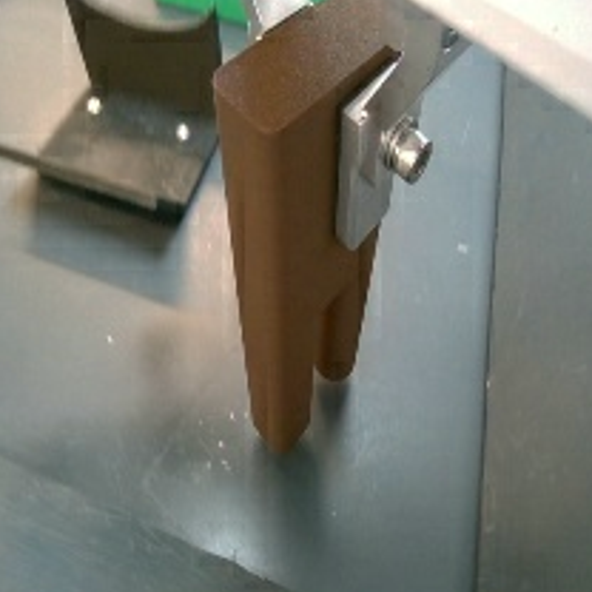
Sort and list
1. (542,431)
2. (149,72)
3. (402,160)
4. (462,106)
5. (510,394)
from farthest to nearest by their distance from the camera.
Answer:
(462,106) > (149,72) > (510,394) > (542,431) > (402,160)

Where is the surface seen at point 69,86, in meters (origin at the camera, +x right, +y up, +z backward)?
(-0.190, 0.132, -0.368)

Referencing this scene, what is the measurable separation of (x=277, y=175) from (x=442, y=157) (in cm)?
25.8

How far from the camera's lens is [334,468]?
232mm

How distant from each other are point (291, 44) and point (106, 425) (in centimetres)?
18.9

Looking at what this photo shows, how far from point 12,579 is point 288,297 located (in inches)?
5.21

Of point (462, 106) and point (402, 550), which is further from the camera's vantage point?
point (462, 106)

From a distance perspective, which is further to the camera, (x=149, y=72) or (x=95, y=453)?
(x=149, y=72)

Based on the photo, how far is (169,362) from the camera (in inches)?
10.15

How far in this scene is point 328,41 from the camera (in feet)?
0.390

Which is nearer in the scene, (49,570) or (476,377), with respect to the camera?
(49,570)

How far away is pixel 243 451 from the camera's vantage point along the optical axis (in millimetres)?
236

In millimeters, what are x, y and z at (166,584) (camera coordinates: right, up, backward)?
(-53, -88, -184)

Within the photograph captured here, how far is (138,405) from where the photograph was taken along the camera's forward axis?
0.809ft

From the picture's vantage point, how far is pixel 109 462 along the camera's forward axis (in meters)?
0.233

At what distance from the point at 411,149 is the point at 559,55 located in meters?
0.052

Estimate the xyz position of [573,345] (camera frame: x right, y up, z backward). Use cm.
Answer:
(13.6, -1.8, -21.5)

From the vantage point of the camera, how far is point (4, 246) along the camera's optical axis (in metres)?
0.294

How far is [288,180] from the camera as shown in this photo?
115 millimetres

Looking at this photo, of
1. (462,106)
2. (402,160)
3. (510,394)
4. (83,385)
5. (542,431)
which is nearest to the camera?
(402,160)

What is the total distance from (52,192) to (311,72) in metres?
0.270

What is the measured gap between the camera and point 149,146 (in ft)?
1.071

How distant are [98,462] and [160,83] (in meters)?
0.213
